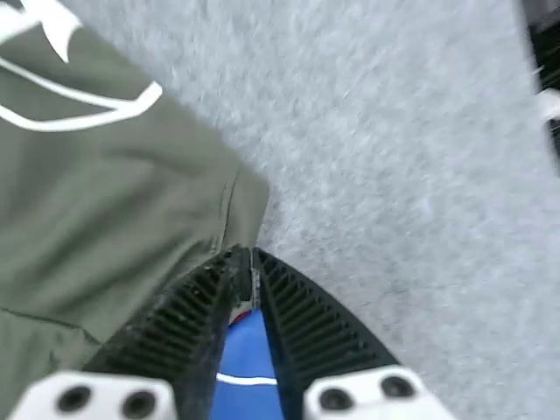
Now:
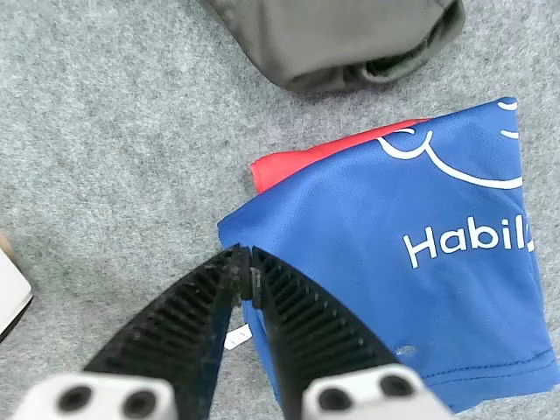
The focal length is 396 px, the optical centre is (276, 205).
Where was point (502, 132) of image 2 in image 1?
hidden
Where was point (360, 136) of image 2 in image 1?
hidden
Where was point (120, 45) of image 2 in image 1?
out of view
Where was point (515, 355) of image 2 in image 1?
out of view
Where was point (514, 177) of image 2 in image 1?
hidden
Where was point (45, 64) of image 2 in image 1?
out of view
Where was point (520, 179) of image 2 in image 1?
hidden
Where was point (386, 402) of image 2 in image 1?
on the gripper
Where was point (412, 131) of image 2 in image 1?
hidden
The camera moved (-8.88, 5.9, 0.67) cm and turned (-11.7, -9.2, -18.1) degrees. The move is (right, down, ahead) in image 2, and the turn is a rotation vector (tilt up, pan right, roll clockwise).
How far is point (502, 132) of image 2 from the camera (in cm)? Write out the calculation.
Match in image 1: hidden, so can't triangulate
Depth by eye: about 19.1 cm
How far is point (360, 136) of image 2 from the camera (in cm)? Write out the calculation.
Match in image 1: hidden, so can't triangulate
Depth by eye: about 20.4 cm
